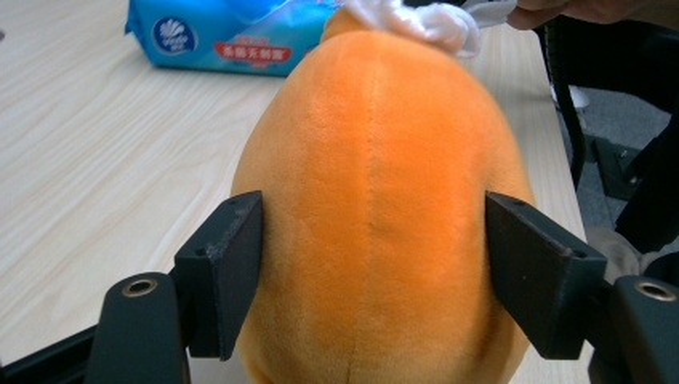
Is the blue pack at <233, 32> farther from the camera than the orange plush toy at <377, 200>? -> Yep
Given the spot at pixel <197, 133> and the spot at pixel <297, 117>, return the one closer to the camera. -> spot at pixel <297, 117>
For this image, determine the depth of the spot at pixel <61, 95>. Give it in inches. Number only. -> 10.5
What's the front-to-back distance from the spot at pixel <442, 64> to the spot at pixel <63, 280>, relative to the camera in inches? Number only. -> 2.5
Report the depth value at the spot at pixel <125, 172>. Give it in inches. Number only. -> 8.6
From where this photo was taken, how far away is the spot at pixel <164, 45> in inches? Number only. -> 10.9
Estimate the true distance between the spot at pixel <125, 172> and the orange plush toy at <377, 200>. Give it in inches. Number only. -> 7.9
